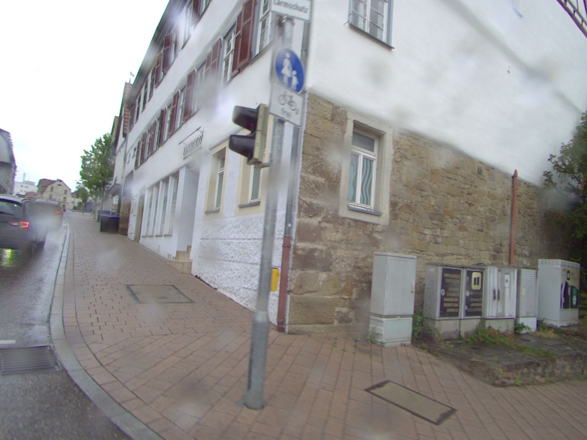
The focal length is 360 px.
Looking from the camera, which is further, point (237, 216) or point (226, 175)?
point (226, 175)

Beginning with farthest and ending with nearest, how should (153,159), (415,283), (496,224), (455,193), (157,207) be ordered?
(153,159)
(157,207)
(496,224)
(455,193)
(415,283)

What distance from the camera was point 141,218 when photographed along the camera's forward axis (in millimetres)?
18330

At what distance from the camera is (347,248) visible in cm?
617

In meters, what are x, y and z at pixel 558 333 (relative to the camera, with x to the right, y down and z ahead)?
(6.17, 2.54, 8.18)

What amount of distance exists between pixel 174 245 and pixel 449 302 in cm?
827

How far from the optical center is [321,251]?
5829 millimetres

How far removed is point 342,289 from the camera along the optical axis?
19.8 ft

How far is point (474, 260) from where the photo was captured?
844 centimetres

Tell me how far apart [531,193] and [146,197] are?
1495 cm

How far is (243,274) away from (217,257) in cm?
149

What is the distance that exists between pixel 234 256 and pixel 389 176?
11.3 ft

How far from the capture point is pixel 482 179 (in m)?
8.70

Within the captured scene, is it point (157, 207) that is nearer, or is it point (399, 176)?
point (399, 176)

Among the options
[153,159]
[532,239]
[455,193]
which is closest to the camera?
[455,193]

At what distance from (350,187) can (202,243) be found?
4.40 m

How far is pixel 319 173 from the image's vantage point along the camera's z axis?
19.2ft

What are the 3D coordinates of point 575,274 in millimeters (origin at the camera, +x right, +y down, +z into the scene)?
(7308, 1355, 9155)

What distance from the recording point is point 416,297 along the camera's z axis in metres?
6.36

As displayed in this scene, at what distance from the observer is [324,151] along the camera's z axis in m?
5.94

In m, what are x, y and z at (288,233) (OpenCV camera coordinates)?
(-0.07, 0.20, 5.52)

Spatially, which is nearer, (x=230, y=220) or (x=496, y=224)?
(x=230, y=220)

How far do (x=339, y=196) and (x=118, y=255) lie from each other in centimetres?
897
